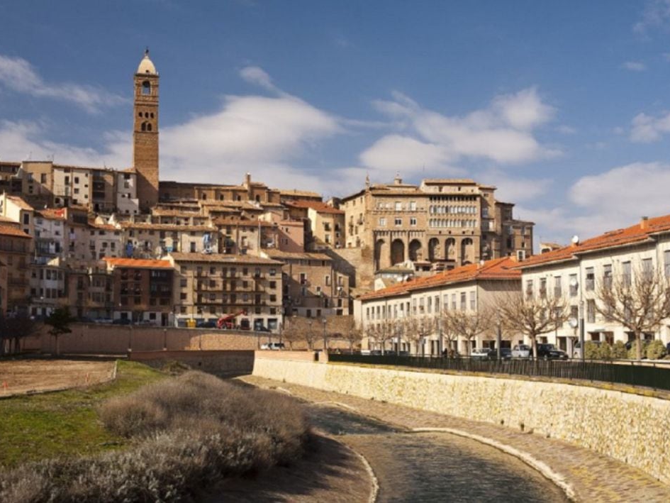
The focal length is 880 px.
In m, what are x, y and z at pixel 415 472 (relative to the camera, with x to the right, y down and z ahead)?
(2.86, 7.83, 31.25)

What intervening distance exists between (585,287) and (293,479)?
145 ft

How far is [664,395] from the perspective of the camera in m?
25.2

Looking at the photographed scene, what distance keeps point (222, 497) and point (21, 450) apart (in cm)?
519

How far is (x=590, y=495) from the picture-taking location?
25.4 metres

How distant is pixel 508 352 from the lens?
212 feet

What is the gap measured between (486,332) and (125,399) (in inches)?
2087

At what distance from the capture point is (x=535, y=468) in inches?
1211

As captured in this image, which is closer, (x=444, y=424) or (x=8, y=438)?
(x=8, y=438)

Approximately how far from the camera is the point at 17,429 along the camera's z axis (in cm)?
2499

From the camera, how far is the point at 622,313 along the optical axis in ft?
171

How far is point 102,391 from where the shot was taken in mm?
40385

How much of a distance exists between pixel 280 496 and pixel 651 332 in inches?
1541

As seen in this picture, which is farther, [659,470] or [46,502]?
[659,470]

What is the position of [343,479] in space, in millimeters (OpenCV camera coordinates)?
(278, 7398, 28733)

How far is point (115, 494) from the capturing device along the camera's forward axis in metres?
18.2

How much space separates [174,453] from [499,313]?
45.4m

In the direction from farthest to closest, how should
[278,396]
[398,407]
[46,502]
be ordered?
[398,407] → [278,396] → [46,502]

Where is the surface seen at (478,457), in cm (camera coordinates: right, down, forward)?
(546, 786, 3362)

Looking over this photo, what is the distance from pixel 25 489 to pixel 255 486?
829 cm

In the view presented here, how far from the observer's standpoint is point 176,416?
27329 mm

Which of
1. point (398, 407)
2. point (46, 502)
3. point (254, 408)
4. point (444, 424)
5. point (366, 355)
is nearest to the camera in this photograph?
point (46, 502)

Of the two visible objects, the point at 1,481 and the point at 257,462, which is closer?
the point at 1,481
